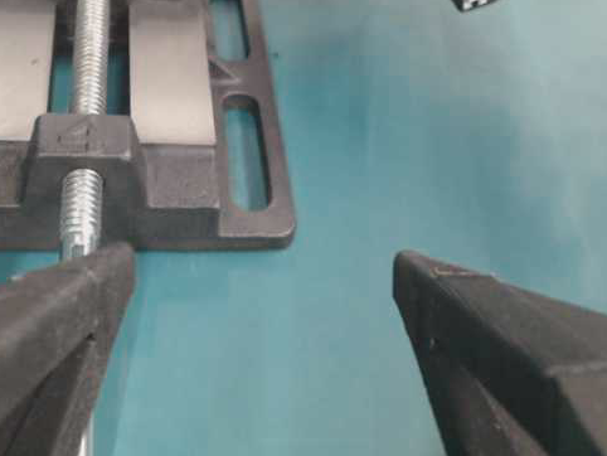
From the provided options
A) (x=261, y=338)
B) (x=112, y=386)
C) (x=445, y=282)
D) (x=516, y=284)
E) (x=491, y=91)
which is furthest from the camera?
(x=491, y=91)

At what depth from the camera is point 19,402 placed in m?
0.103

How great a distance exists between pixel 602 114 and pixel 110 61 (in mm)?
248

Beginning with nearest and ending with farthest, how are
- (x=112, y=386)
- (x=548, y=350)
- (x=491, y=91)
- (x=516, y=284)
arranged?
(x=548, y=350), (x=112, y=386), (x=516, y=284), (x=491, y=91)

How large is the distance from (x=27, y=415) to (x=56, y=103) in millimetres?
241

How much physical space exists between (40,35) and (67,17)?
0.025m

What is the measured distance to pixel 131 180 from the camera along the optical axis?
27.7cm

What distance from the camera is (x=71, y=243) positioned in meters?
0.251

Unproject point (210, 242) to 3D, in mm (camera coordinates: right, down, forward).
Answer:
(-36, 6, 308)

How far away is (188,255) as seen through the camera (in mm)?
310

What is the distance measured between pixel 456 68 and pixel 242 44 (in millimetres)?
112

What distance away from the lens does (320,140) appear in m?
0.365

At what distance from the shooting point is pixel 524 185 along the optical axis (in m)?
0.372

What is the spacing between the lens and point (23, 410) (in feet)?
0.425

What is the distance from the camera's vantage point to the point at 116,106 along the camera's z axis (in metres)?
0.349

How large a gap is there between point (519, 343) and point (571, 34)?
39.0 cm

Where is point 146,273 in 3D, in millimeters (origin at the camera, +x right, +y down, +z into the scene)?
(-59, 17, 301)

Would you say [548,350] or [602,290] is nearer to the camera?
[548,350]

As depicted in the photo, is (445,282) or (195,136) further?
(195,136)

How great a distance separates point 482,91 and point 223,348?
205 mm

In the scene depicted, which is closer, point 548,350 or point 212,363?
point 548,350

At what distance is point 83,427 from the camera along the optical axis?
134mm

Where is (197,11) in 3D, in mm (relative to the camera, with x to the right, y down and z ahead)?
(-49, -99, 362)
